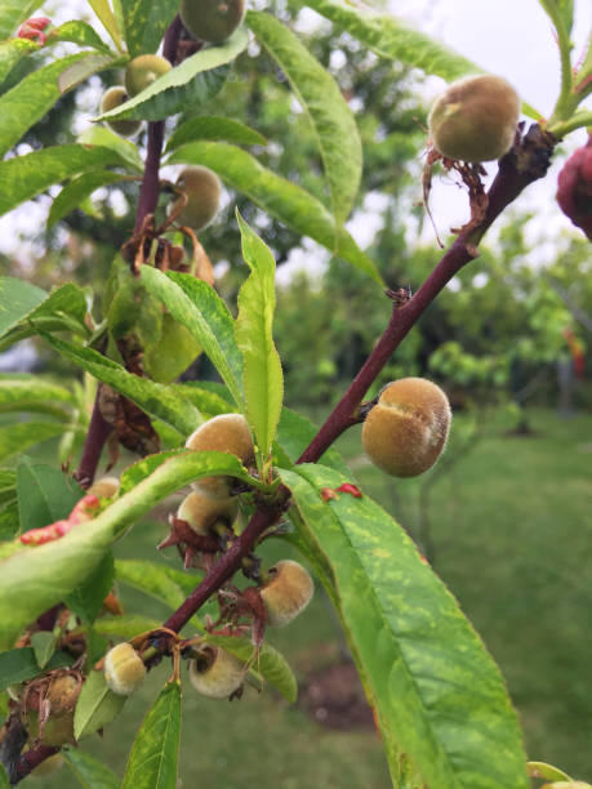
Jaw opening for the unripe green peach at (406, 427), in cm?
Roughly 1.8 centimeters
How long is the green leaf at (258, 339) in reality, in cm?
Roughly 5.3 centimeters
